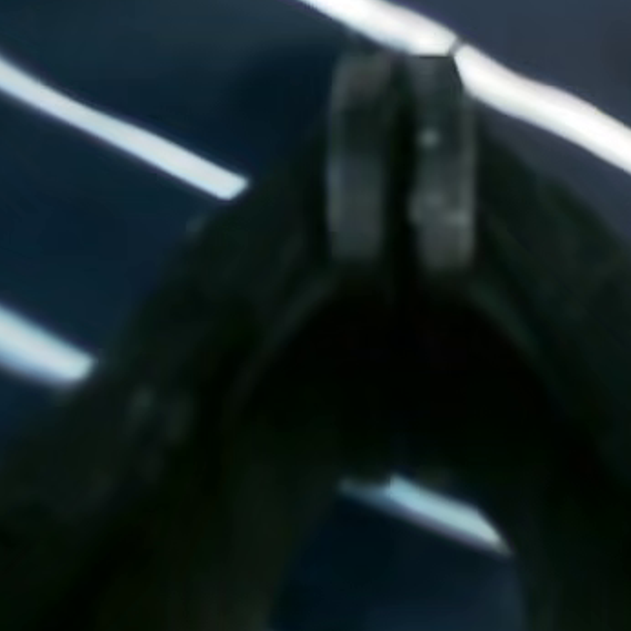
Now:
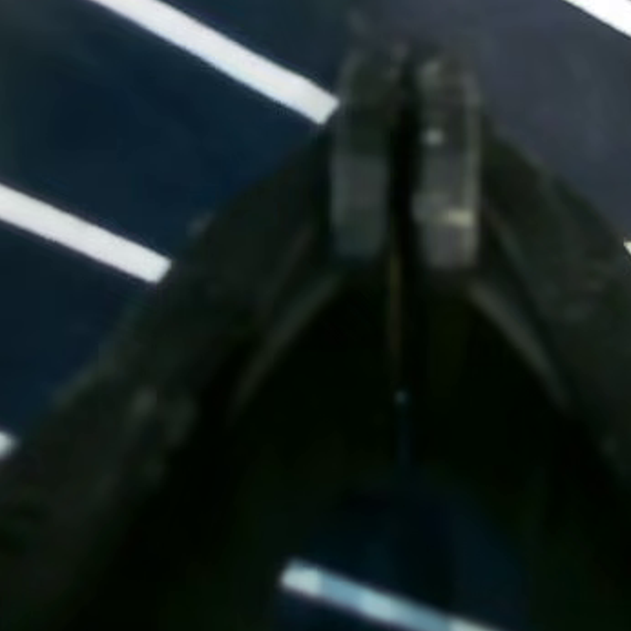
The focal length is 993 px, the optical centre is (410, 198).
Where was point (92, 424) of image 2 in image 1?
on the gripper
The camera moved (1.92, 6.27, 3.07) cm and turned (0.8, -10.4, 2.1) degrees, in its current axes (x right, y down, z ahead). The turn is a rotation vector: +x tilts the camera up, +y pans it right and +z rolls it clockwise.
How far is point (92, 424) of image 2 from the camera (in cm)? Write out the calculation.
In image 1: it moves with the camera, so can't triangulate
Estimated depth ≈ 6.7 cm
